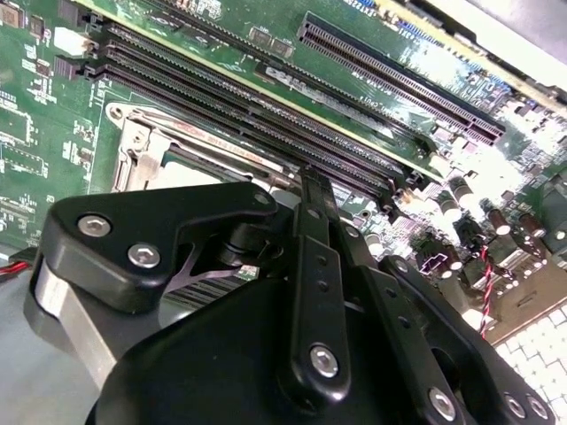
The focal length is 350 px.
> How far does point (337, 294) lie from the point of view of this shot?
Estimated at 8.3 cm.
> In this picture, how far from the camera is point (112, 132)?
Roughly 16.1 cm.
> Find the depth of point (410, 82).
Somewhere near 12.8 cm.
